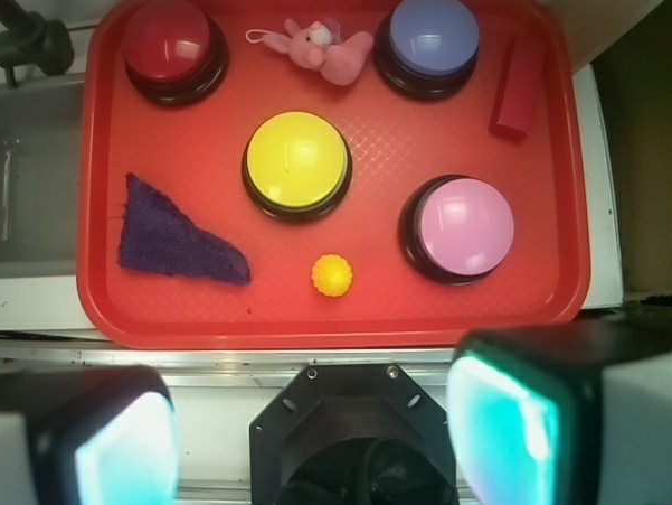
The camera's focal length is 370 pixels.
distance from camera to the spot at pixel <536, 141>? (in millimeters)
Roughly 330 millimeters

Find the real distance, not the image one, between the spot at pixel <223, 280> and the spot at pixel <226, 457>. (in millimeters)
Roughly 141 millimeters

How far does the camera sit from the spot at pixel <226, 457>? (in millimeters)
Roughly 282 millimeters

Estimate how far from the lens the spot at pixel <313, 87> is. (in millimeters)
Roughly 321 millimeters

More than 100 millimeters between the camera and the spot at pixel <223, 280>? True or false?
True

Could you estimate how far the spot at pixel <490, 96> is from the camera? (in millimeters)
Roughly 331 millimeters

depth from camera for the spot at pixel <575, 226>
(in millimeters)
Roughly 310 millimeters

